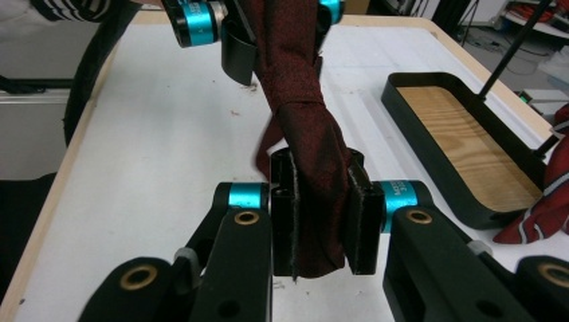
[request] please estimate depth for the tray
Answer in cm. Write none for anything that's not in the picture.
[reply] 28.3
